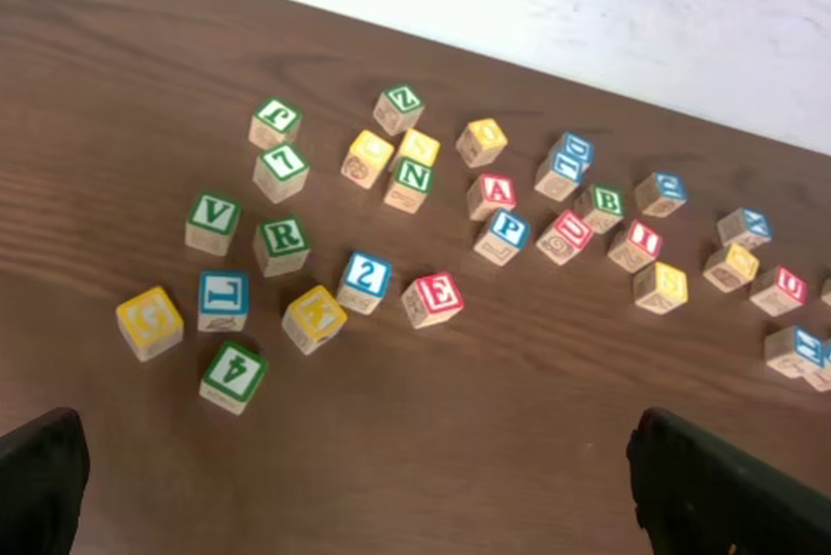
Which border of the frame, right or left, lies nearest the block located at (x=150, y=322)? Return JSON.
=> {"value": "left"}
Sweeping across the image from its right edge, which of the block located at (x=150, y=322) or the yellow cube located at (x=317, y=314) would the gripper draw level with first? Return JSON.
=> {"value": "the yellow cube"}
